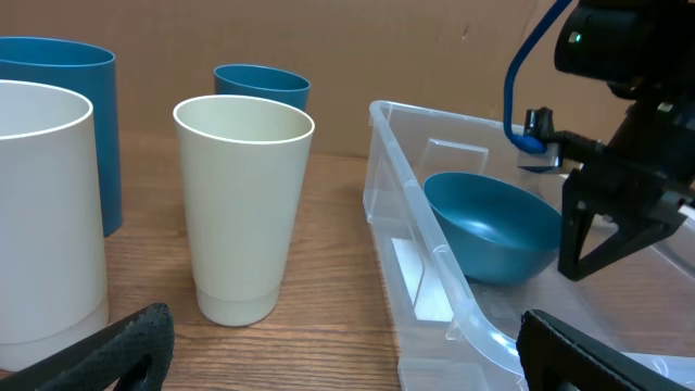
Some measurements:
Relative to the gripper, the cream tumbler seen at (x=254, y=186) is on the left.
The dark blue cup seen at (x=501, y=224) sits 0.387 m from the gripper's fingertips.
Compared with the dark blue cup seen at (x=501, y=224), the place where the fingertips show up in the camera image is lower.
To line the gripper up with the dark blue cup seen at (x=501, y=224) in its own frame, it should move 0.187 m right and 0.149 m down.
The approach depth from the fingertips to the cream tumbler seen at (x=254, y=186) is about 0.123 m.
